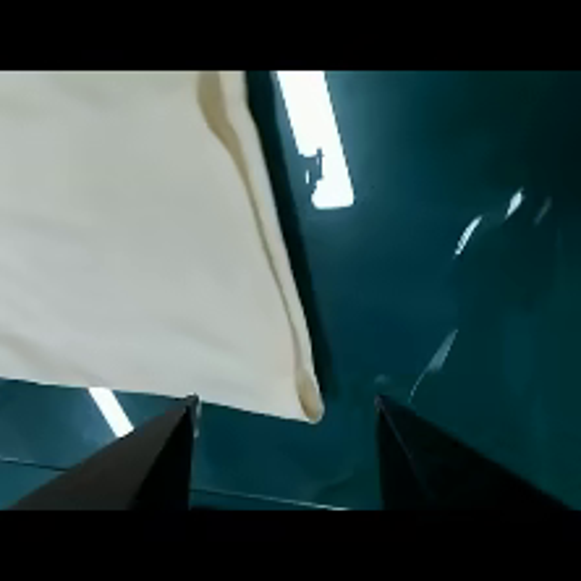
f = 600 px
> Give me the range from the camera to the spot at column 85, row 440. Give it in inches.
~16 inches
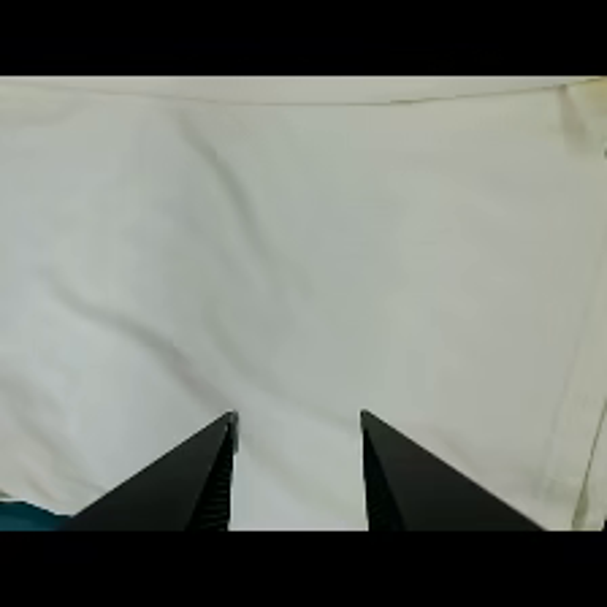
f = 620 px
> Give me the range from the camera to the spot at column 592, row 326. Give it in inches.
~11 inches
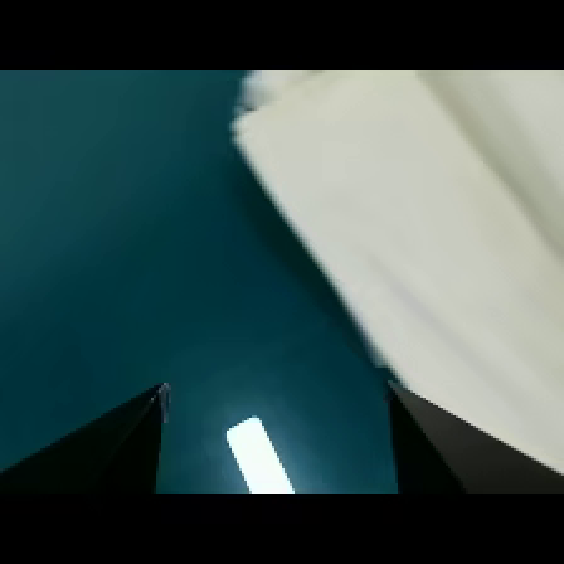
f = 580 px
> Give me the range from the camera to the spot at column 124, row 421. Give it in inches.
~5 inches
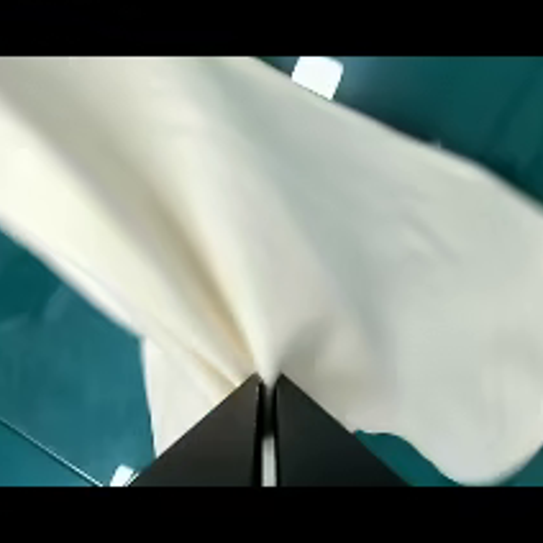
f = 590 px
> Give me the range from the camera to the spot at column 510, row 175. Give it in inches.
~12 inches
